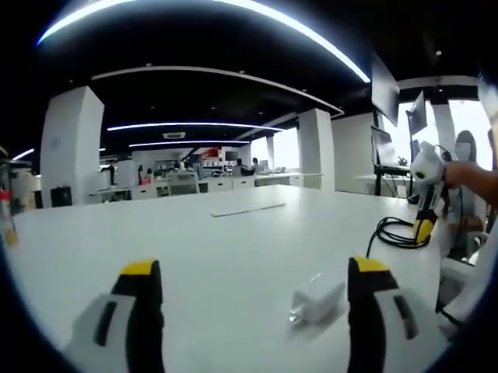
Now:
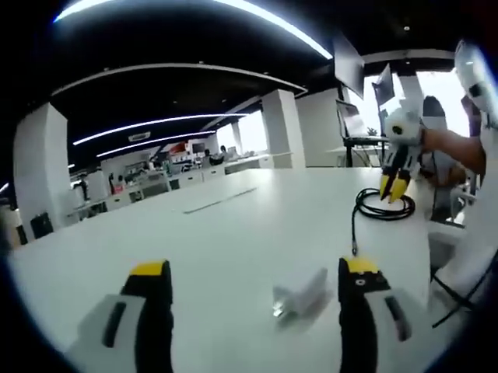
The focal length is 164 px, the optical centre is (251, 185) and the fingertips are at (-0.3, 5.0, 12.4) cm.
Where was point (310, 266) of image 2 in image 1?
[329, 279]
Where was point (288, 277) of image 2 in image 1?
[308, 285]
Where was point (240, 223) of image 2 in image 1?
[266, 234]
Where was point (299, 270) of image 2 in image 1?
[320, 281]
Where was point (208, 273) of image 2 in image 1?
[229, 275]
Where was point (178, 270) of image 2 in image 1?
[196, 269]
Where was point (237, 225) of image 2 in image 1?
[264, 236]
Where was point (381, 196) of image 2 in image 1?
[402, 226]
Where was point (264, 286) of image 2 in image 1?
[283, 293]
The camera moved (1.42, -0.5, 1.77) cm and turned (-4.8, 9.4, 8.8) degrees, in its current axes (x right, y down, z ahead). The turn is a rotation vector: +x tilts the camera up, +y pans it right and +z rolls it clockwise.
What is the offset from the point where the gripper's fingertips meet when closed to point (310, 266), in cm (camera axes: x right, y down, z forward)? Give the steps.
Match in image 1: (329, 279)
Lens distortion: too large to triangulate
Depth ≈ 13.8 cm
Right of the camera ≈ 5.7 cm
Down from the camera ≈ 7.8 cm
Offset = (right, down, depth) − fingertips = (5.7, 7.8, 13.8) − (-0.3, 5.0, 12.4) = (6.0, 2.8, 1.4) cm
Is that point where the fingertips would close? no
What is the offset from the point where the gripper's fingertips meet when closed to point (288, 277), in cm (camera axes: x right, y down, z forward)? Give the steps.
Match in image 1: (308, 285)
Lens distortion: too large to triangulate
Depth ≈ 13.4 cm
Right of the camera ≈ 3.4 cm
Down from the camera ≈ 8.5 cm
Offset = (right, down, depth) − fingertips = (3.4, 8.5, 13.4) − (-0.3, 5.0, 12.4) = (3.7, 3.5, 1.0) cm
Is that point where the fingertips would close? no
